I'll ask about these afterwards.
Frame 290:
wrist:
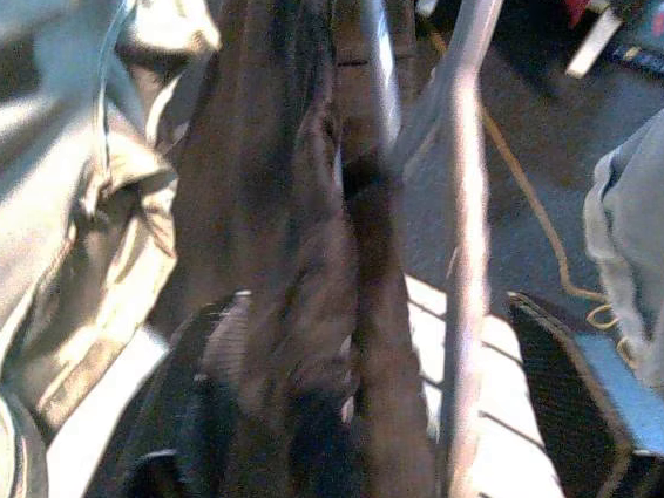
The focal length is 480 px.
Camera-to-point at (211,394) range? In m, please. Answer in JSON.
{"estimate_m": 0.082}

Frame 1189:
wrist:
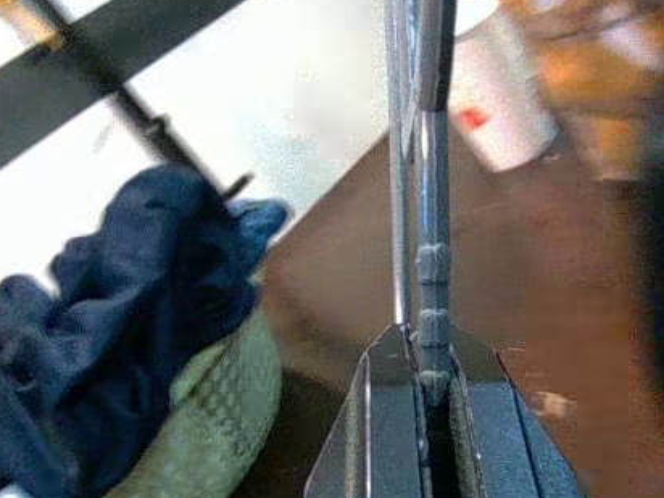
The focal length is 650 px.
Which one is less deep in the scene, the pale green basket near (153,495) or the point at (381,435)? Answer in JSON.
{"estimate": "point at (381,435)"}

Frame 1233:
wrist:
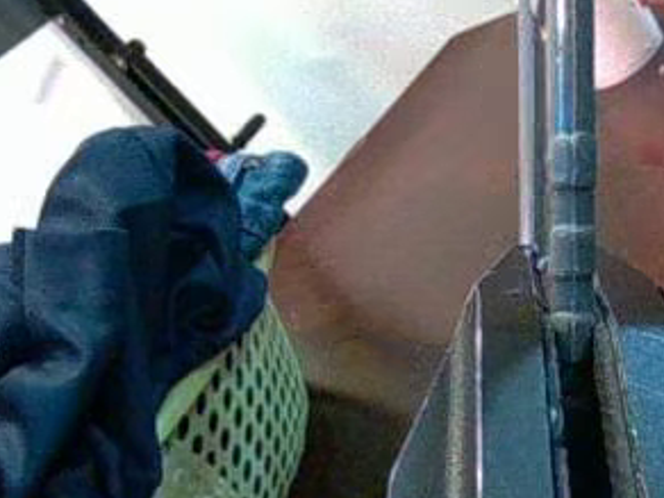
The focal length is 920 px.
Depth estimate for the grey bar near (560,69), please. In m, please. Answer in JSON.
{"estimate_m": 0.081}

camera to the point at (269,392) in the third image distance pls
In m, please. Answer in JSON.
{"estimate_m": 0.467}

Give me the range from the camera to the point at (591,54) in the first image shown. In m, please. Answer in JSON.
{"estimate_m": 1.122}

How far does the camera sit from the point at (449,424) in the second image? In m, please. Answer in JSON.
{"estimate_m": 0.085}

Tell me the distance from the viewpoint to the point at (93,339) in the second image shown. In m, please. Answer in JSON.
{"estimate_m": 0.289}

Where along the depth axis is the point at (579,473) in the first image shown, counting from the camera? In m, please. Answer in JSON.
{"estimate_m": 0.076}

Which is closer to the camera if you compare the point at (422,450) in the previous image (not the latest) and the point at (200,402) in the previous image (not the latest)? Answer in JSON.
{"estimate": "point at (422,450) in the previous image (not the latest)"}

